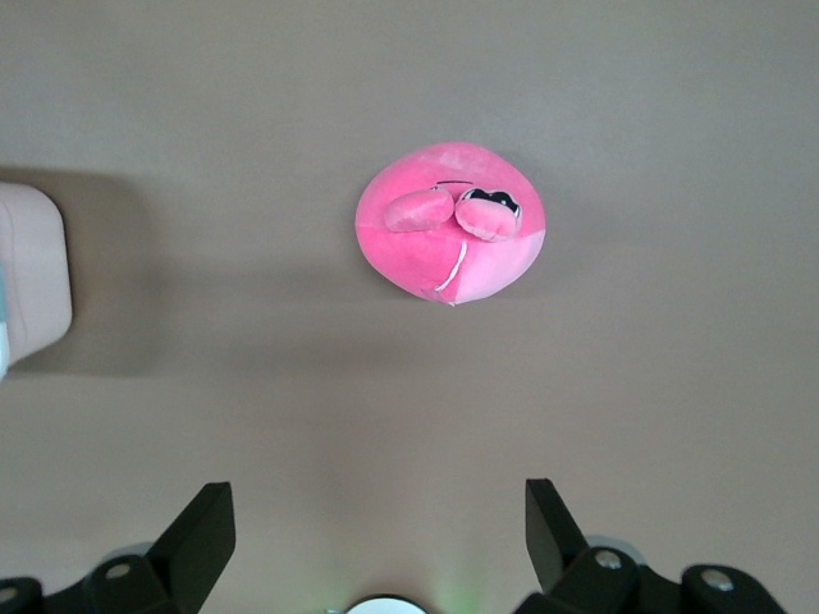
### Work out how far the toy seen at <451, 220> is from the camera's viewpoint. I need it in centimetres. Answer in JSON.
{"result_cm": 43.1}

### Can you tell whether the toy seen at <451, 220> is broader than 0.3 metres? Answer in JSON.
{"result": false}

